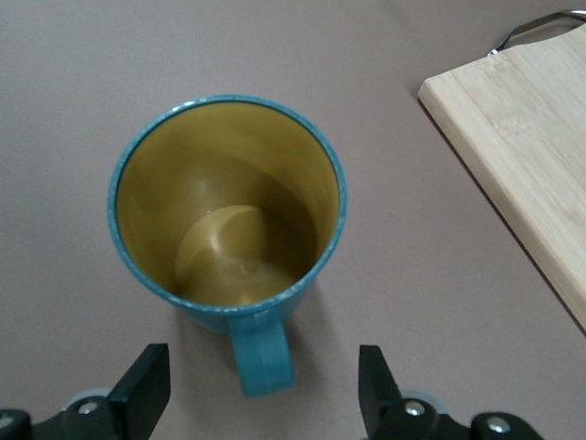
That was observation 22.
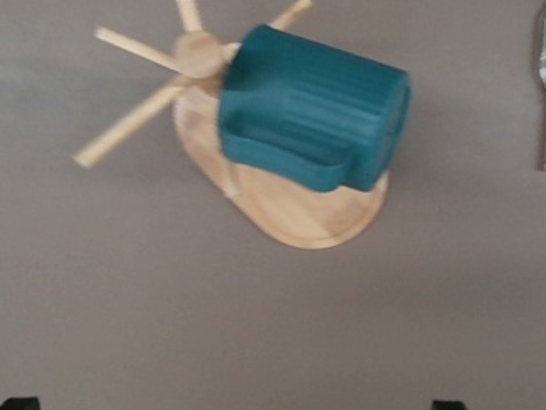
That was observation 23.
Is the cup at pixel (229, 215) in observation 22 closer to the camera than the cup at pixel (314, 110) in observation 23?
Yep.
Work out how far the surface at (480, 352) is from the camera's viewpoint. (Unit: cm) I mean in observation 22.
22.4 cm.
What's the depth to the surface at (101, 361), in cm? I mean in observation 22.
20.9 cm.
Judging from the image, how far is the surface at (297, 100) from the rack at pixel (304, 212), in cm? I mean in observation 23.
25.9 cm.
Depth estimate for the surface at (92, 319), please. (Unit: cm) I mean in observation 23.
63.2 cm.
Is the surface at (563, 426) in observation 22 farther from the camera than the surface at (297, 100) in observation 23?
Nope.
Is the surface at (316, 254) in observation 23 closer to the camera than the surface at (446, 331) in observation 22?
Nope.
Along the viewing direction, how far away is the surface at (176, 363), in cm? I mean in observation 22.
21.2 cm.
